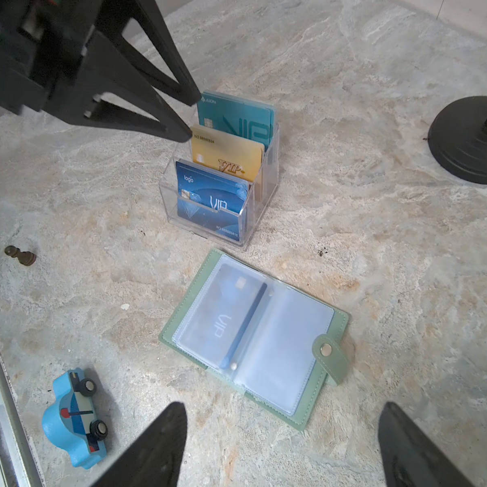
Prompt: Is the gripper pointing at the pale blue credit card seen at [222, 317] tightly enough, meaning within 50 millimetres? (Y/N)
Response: N.

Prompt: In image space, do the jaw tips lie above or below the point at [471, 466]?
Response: Above.

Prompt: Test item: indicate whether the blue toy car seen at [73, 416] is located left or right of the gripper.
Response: Left.

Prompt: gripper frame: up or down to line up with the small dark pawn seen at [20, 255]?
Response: Down.

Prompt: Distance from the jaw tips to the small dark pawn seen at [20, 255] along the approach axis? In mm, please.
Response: 231 millimetres.

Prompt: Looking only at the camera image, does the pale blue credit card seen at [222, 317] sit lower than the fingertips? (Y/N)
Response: N.

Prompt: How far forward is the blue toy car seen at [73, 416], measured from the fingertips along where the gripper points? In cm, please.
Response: 9.0 centimetres.

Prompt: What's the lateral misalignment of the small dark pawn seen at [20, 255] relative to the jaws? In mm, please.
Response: Left by 295 millimetres.

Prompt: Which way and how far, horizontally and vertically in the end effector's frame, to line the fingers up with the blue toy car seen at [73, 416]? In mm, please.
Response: Left by 168 millimetres, down by 123 millimetres.

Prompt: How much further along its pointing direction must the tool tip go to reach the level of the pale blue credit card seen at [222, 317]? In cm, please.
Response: 15.6 centimetres.

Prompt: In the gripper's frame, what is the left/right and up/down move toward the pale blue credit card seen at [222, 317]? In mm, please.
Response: Left by 51 millimetres, down by 78 millimetres.

